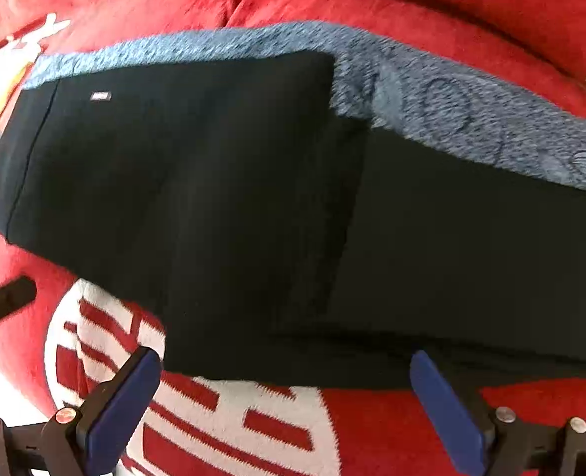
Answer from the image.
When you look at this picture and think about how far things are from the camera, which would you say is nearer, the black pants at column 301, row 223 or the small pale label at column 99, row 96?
Should be the black pants.

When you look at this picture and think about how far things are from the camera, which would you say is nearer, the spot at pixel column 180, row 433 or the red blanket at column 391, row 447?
Should be the red blanket at column 391, row 447.

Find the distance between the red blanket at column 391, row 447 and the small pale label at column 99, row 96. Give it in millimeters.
The distance is about 326 millimeters.

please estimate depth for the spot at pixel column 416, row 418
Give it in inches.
Close to 5.5 inches.

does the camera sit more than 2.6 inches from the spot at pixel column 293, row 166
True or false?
true

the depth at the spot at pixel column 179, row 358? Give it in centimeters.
Looks like 15.5 centimeters.

